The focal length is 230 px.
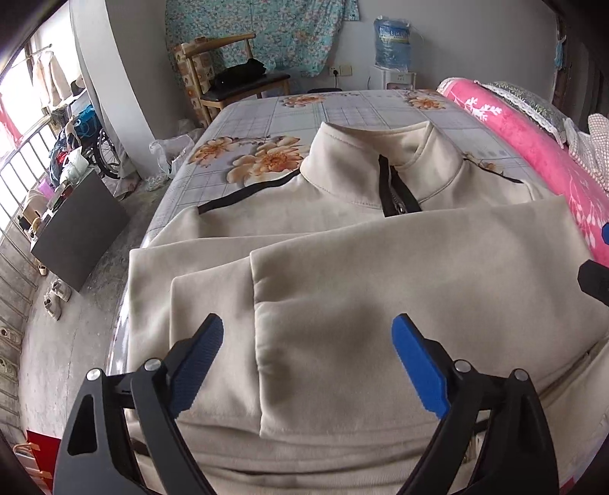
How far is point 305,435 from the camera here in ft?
0.315

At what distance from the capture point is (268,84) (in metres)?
0.897

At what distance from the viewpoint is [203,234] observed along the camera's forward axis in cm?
19.8

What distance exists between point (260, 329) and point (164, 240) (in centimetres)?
14.4

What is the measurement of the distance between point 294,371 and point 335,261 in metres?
0.077

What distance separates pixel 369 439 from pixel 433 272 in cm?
11.6

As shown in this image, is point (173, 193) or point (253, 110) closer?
point (173, 193)

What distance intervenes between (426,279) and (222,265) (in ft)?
0.478

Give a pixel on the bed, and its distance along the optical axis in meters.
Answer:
(343,110), 0.375 meters

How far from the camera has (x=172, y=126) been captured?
123.8 cm

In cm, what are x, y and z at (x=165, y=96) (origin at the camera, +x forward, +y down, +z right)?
(109.7, -108.1, -94.0)

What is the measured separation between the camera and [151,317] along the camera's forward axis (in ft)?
0.516

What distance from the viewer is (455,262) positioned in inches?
5.70

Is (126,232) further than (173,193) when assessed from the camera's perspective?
Yes

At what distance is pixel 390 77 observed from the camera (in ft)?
3.792

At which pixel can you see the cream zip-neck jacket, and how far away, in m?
(381, 289), 0.148 m

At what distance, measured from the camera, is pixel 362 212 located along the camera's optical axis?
0.197 metres

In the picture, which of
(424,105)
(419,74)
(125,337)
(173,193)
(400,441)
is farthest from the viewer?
(419,74)

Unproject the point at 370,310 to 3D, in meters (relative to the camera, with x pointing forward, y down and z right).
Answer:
(0.143, 0.034, 0.042)
